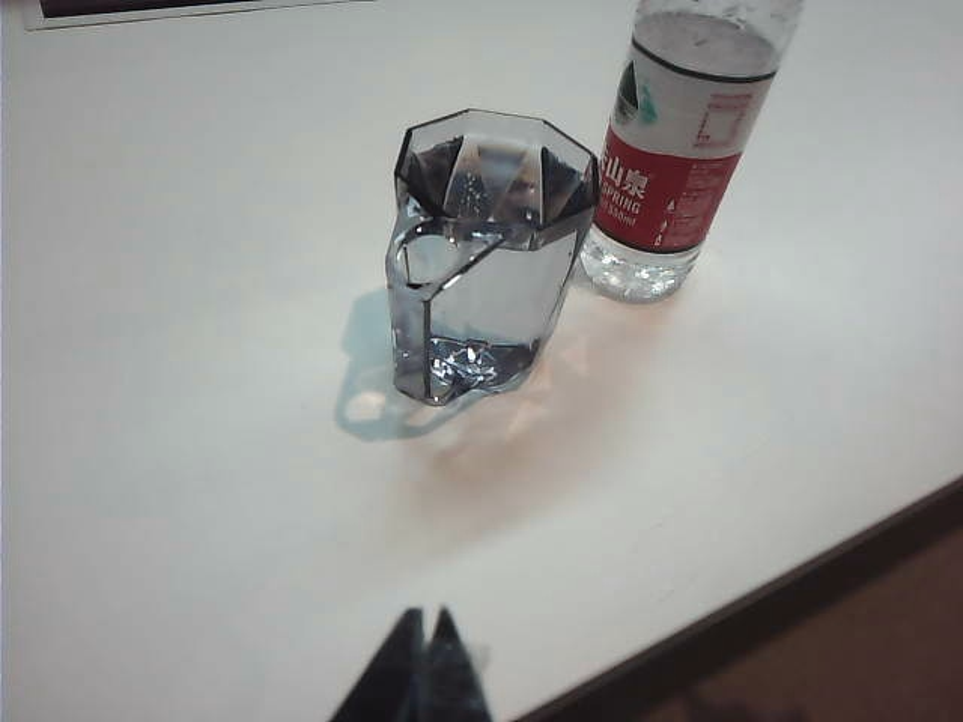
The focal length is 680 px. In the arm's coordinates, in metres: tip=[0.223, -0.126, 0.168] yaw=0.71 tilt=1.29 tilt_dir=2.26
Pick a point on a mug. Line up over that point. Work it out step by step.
Mug: at (485, 256)
Going straight down, the gripper lands: below the image
Error right in the image ≈ 0.008 m
Error up in the image ≈ 0.162 m
Image right, in the arm's axes = (cos(yaw), sin(yaw)) = (cos(0.71), sin(0.71)) = (0.758, 0.652)
Image up, in the arm's axes = (-sin(yaw), cos(yaw)) = (-0.652, 0.758)
Move = error right × image right + error up × image up = 0.008 × (0.758, 0.652) + 0.162 × (-0.652, 0.758) = (-0.100, 0.128) m
Goal = tip + move = (0.223, -0.126) + (-0.100, 0.128) = (0.123, 0.002) m
Length of the move = √((-0.100)² + 0.128²) = 0.162 m
Already lined up (within 0.02 m)? 0.162 ≥ 0.02, so no
